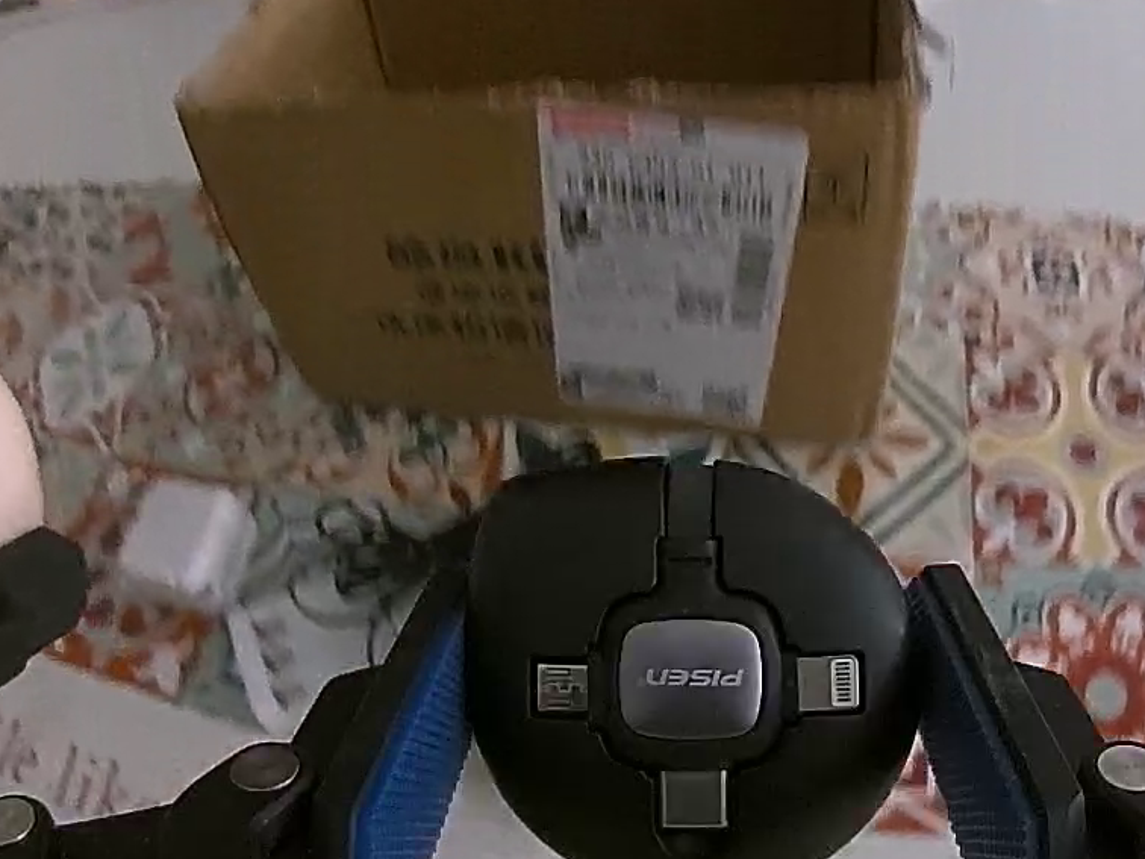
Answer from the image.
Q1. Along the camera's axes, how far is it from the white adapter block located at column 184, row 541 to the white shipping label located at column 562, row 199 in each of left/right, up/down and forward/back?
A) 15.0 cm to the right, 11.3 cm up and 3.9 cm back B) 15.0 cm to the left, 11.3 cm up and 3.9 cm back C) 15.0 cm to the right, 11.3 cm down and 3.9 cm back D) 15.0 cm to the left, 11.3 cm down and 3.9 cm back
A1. A

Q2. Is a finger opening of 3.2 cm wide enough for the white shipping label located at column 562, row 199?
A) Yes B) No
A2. B

